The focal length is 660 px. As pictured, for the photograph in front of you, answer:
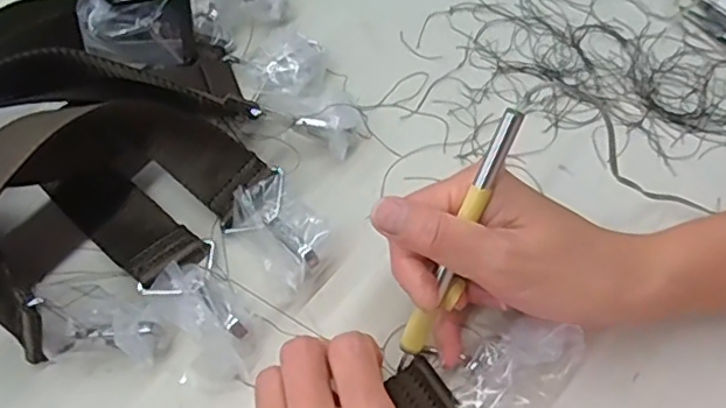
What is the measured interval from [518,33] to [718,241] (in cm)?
19.4

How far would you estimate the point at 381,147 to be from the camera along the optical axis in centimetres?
39.4

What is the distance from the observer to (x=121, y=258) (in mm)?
355

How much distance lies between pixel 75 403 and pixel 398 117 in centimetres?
23.8

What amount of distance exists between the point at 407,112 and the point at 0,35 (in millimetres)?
240

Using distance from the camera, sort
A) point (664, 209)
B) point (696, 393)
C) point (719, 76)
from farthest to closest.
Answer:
point (719, 76) → point (664, 209) → point (696, 393)

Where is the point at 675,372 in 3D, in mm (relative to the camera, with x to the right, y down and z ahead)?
(153, 83, 323)

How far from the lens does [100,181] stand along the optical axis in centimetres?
37.5

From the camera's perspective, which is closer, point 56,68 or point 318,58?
point 56,68

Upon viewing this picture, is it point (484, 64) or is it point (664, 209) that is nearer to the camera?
point (664, 209)

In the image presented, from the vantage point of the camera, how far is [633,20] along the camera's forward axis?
43.7cm

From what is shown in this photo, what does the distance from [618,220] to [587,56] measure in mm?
115

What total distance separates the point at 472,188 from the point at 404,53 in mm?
169

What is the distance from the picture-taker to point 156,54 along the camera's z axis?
0.411 metres

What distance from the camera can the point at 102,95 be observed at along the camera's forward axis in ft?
1.186

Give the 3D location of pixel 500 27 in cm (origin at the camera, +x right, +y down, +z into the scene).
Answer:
(9.1, -11.7, 43.9)

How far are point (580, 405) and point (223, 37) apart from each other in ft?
1.004

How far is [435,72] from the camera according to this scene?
16.51 inches

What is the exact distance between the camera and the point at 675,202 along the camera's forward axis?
0.362 metres

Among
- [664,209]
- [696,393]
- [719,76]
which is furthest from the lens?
[719,76]

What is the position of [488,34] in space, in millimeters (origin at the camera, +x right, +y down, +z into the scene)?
(83, -112, 436)

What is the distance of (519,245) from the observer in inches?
11.12

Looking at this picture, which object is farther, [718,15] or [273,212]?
[718,15]
